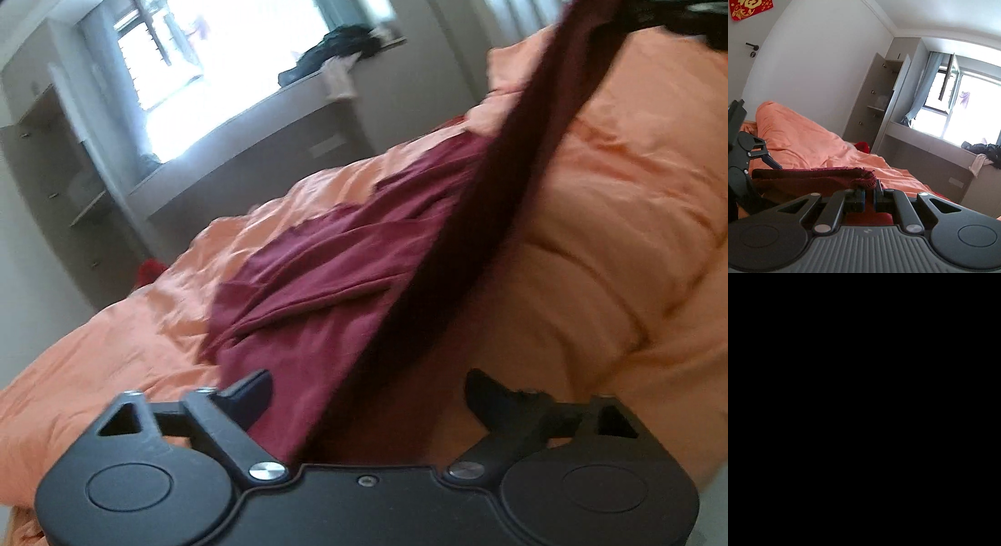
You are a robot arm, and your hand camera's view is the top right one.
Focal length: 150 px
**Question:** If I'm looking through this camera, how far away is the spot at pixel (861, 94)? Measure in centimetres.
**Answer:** The depth is 241.4cm.

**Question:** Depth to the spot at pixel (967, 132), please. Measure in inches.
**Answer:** It's roughly 89.4in from the lens.

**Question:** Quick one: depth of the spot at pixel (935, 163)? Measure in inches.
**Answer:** Depth: 87.1in.

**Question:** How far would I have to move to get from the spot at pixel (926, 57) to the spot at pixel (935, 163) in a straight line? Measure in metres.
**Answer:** About 1.908m apart.

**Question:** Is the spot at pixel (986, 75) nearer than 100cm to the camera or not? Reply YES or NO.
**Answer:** NO

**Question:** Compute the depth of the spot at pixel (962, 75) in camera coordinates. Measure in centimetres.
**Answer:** About 228.9cm from the camera.

